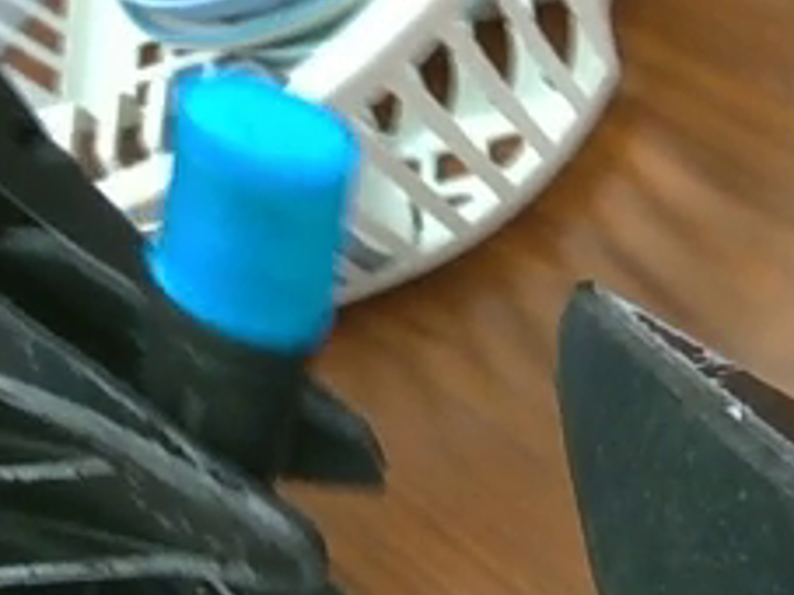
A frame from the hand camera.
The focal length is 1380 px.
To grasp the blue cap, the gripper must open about 0.024 m.
